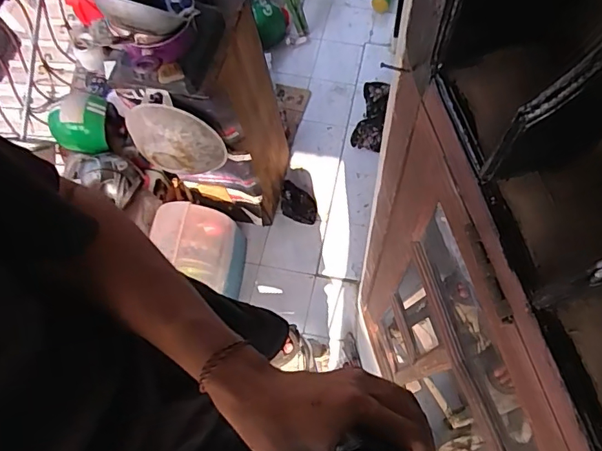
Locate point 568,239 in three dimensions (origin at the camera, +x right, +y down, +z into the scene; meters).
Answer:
(0.193, 0.010, 0.326)

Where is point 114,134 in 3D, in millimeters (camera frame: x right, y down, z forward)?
(-832, -414, 2303)

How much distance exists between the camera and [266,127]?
238.5 cm

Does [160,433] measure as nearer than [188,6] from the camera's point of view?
Yes

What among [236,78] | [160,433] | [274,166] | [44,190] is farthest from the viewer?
[274,166]

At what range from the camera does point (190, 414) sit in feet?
1.52

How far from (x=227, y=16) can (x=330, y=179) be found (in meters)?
1.34

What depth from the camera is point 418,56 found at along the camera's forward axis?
0.43m

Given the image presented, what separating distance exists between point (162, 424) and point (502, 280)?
30.9 cm

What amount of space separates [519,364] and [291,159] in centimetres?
258.1

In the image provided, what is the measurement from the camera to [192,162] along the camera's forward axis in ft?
5.67

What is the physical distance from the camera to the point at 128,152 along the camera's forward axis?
2307mm

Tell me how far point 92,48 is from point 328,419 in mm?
2502

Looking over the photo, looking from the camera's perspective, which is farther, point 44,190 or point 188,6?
point 188,6

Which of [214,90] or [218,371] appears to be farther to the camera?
[214,90]

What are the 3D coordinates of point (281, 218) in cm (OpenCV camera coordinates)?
(-9.7, -4.1, 272.1)

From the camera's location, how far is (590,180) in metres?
0.34

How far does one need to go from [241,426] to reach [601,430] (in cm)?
23.3

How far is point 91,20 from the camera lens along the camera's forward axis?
2462 millimetres

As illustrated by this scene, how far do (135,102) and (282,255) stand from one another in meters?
1.21

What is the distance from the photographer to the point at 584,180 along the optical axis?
336 millimetres

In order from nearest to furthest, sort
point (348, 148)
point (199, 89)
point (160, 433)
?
point (160, 433)
point (199, 89)
point (348, 148)

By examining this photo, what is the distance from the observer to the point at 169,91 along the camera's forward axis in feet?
5.17
